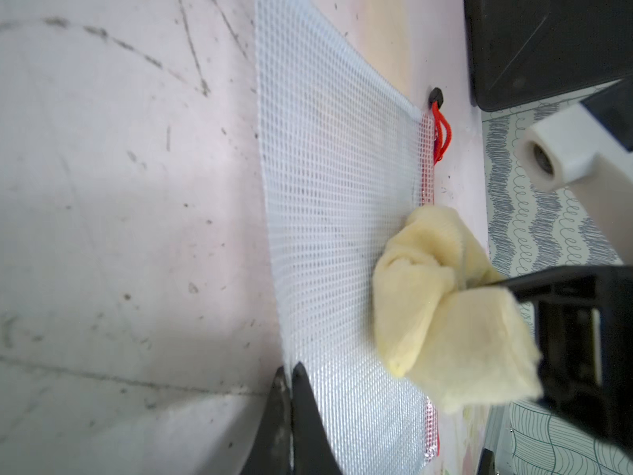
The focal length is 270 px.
(1) So how much further back is the point at (427, 95) than the point at (321, 21), then, in mm? Reply in plain English.
Solution: Something like 106 mm.
(2) So how much further back is the point at (396, 181) than the point at (171, 314), then, in mm? Reply in plain English.
Solution: Something like 97 mm.
(3) So how much further back is the point at (479, 18) than the point at (446, 90), then, in mm? Reply in plain English.
Solution: Something like 57 mm.
